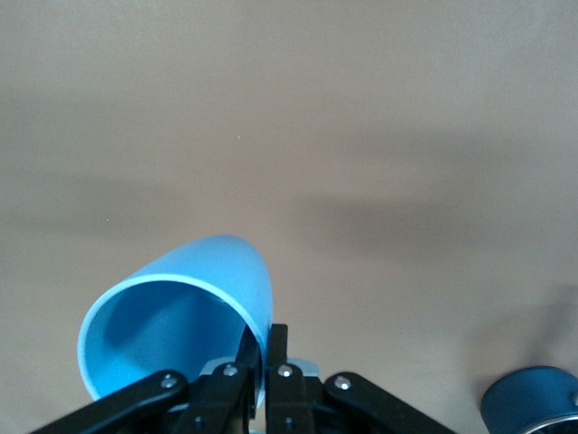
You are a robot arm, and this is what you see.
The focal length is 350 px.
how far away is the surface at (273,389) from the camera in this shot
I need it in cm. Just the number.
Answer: 10.7
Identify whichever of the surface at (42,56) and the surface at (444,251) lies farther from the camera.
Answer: surface at (444,251)
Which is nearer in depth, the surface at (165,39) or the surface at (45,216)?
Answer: surface at (165,39)
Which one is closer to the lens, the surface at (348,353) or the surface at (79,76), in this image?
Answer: surface at (79,76)
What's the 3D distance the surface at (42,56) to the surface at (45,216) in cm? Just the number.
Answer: 19.1
